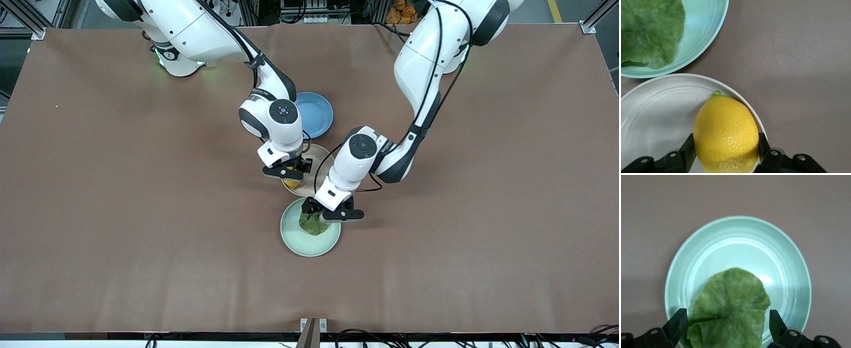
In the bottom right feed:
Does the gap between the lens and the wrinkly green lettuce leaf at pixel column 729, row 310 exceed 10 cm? yes
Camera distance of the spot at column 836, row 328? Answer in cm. 24.7 cm
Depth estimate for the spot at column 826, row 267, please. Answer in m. 0.260 m
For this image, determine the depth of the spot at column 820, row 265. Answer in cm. 25.6 cm
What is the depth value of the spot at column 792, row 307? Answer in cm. 21.1 cm
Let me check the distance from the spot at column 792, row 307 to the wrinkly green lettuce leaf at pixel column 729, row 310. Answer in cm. 9.8 cm
